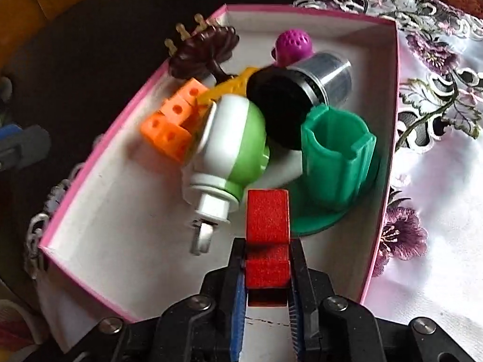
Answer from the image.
What's the range from the camera to the pink-rimmed box seen at (119, 233) in inches? Number only.
=> 7.0
What does the red block seen at (268, 221) measure across in inches? Number only.
=> 0.6
The pink-rimmed box seen at (119, 233) and the red block seen at (268, 221): distance in inches? Number only.
=> 5.0
